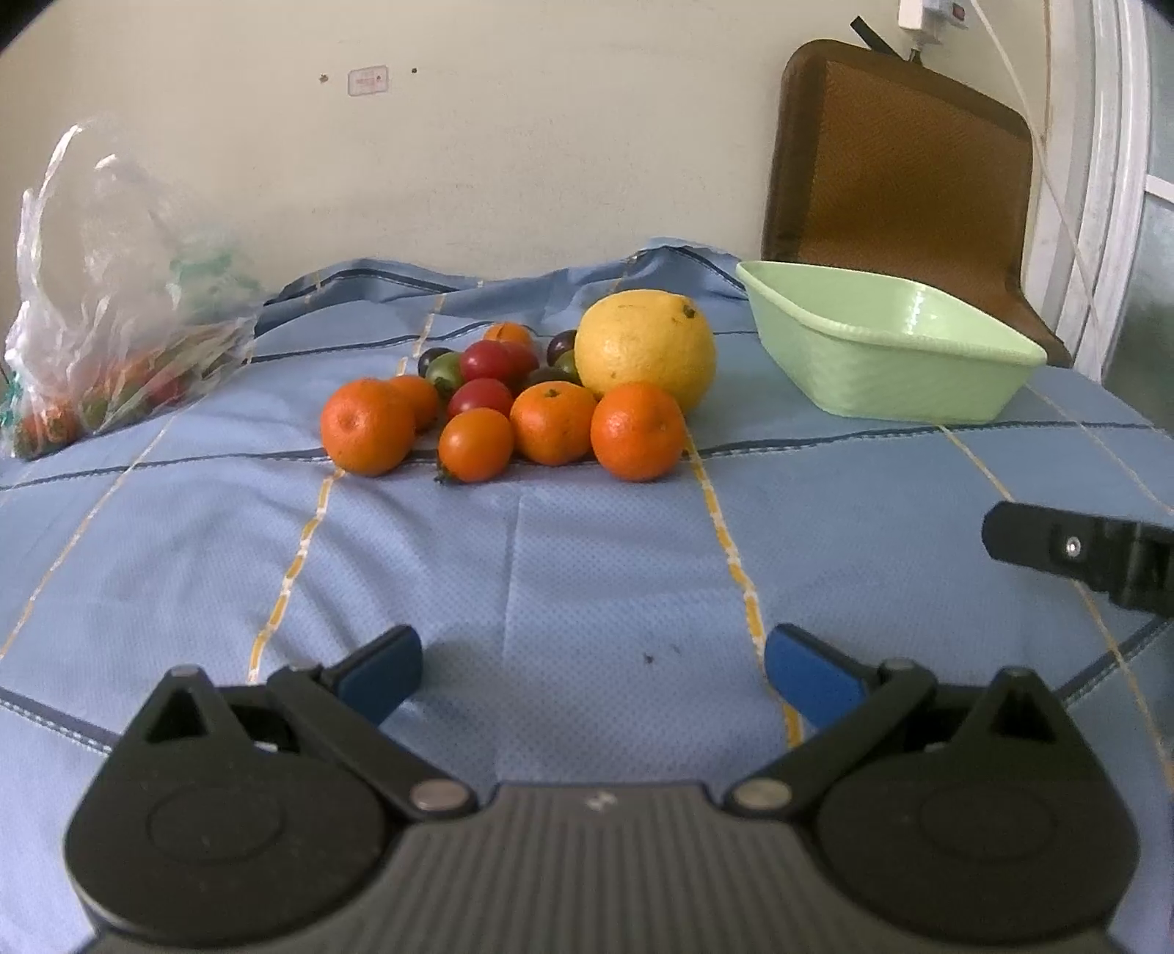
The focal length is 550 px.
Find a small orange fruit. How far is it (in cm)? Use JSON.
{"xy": [637, 425], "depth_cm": 19.8}
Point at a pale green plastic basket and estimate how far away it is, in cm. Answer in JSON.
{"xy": [870, 346], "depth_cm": 22.5}
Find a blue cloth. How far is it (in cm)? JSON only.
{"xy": [577, 607], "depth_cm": 16.2}
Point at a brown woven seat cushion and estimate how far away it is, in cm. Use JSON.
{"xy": [902, 170], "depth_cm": 38.9}
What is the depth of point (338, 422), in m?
0.200
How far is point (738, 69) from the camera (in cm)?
34.4
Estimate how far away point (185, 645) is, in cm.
14.0
